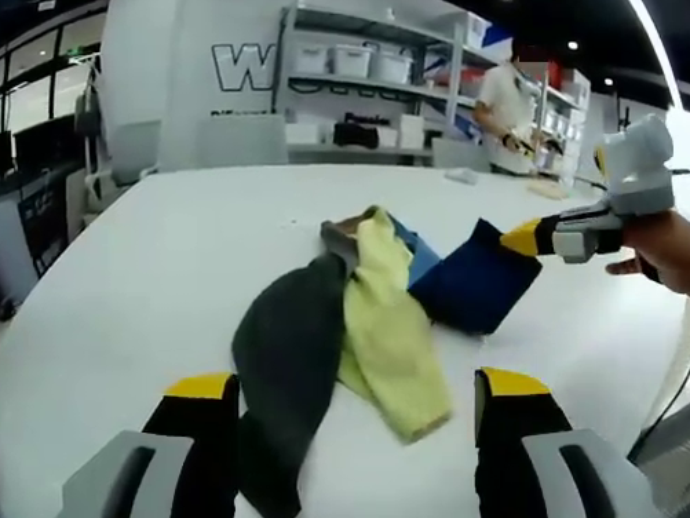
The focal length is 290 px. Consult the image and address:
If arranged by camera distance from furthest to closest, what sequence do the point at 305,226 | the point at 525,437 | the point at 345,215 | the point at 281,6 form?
1. the point at 281,6
2. the point at 345,215
3. the point at 305,226
4. the point at 525,437

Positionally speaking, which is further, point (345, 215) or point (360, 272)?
point (345, 215)

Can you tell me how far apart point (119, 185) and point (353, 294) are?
2332 mm

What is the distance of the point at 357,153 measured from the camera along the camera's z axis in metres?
2.636

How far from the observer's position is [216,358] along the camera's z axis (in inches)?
9.57

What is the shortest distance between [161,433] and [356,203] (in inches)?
25.44

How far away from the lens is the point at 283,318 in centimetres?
28.3

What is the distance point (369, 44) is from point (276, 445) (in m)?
3.086

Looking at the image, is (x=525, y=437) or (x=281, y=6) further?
(x=281, y=6)

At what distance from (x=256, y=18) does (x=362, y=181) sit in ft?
7.385

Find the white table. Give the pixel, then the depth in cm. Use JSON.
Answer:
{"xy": [175, 239], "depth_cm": 44.8}

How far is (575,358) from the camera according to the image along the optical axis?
0.808 feet

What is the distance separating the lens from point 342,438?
0.188 m

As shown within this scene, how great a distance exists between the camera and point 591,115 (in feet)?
11.012

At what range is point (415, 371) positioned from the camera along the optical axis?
242mm

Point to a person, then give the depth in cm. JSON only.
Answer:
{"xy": [508, 108], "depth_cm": 130.3}

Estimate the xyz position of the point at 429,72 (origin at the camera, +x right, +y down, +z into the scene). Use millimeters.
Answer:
(890, -2016, 2609)

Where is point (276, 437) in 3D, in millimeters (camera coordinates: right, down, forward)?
(-47, 118, 165)

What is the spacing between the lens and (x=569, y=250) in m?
0.194
